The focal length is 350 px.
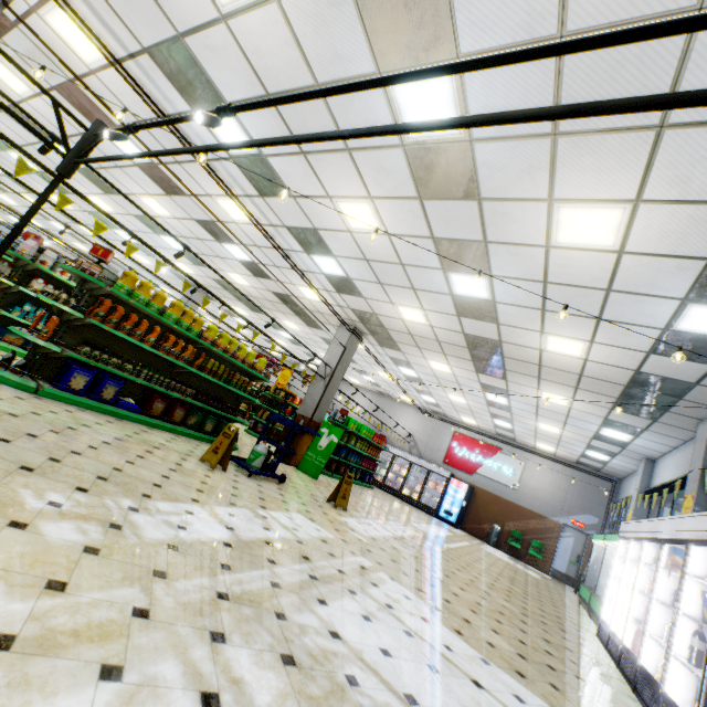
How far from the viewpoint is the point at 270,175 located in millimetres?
6438

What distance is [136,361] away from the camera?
6.90 meters

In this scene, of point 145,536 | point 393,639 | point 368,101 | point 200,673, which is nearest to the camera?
point 200,673

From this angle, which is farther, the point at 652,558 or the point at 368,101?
the point at 652,558

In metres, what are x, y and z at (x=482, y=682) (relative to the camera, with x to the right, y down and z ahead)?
(1.07, 2.74, 2.95)

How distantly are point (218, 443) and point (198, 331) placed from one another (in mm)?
2657

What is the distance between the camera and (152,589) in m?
2.15

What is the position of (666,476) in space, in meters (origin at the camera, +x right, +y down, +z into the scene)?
(8.74, 3.44, 9.87)

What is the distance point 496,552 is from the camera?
1433cm

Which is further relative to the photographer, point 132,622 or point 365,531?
point 365,531

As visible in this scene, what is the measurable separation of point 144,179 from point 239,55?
5854 millimetres

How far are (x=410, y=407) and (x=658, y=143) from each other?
1835 centimetres

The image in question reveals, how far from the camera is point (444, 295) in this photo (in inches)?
302

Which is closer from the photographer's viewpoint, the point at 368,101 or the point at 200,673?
the point at 200,673

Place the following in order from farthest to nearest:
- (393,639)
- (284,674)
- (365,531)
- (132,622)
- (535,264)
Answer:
(365,531) → (535,264) → (393,639) → (284,674) → (132,622)

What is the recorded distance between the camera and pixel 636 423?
9414 mm

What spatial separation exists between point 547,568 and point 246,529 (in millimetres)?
16681

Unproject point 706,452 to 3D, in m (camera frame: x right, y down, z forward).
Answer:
(7.16, 2.00, 7.17)

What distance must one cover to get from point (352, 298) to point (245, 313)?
9.39 m

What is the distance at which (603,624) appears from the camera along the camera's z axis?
6773 mm

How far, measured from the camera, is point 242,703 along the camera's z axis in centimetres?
165

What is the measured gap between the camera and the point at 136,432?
19.3 feet

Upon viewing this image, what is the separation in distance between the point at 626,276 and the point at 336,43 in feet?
15.7
